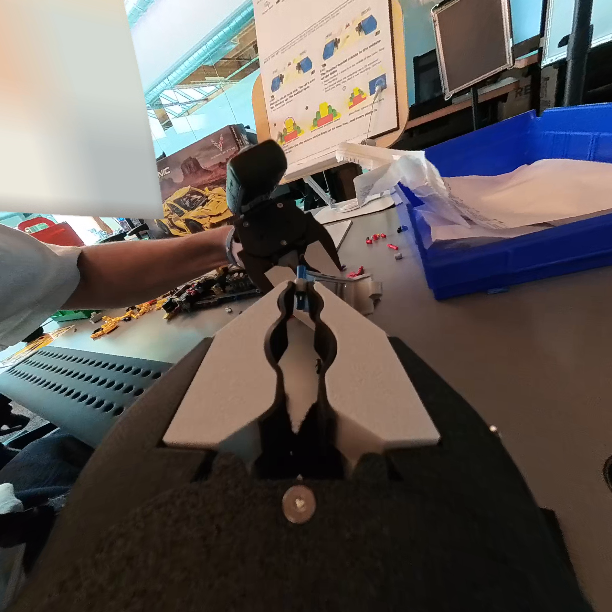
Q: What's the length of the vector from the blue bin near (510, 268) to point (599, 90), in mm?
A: 2219 mm
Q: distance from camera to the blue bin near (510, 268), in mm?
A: 238 mm
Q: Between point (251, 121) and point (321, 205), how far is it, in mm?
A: 2968 mm
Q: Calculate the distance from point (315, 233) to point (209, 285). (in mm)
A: 281 mm
